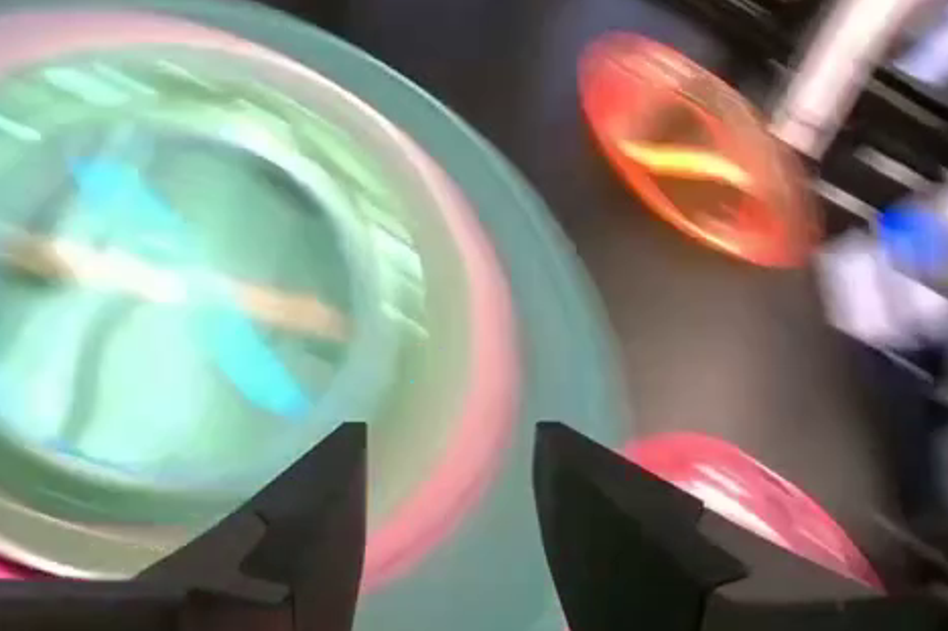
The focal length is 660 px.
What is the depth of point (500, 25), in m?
0.389
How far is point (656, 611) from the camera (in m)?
0.067
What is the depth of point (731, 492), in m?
0.275
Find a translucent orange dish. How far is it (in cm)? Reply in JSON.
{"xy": [703, 165], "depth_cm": 40.1}
